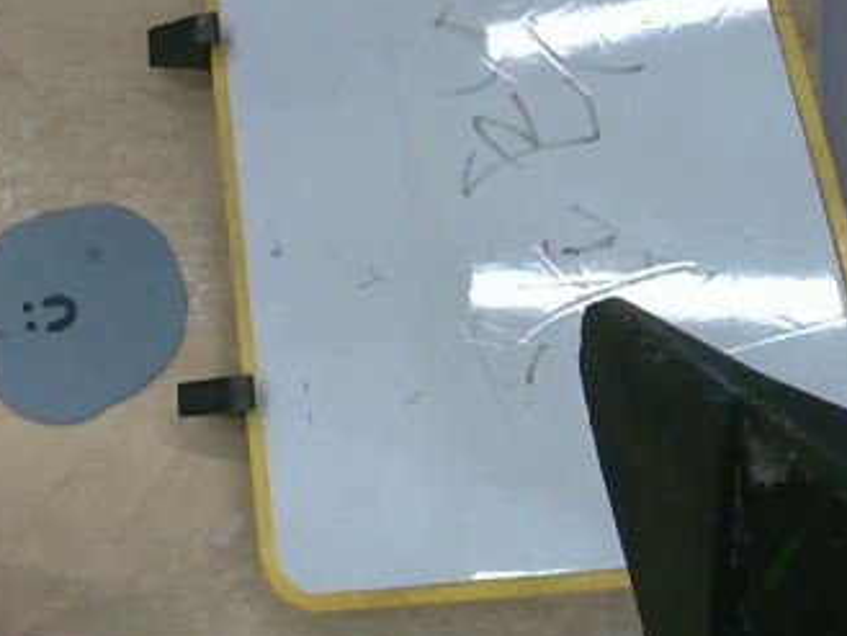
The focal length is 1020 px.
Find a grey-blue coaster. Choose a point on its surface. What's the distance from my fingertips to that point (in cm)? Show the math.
Where the fingertips would meet: pixel (279, 319), depth ≈ 15.0 cm
Grey-blue coaster: pixel (78, 289), depth ≈ 40.2 cm
Ahead = object depth − fingertip depth = 40.2 − 15.0 = 25.2 cm
Right of the fingertips ≈ -8.2 cm
Down from the fingertips ≈ 1.5 cm
Distance = √(ahead² + right² + down²) = √(25.2² + (-8.2)² + 1.5²) = 26.5 cm
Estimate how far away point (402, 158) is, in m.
0.376
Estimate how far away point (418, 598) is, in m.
0.339
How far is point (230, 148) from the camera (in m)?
0.405
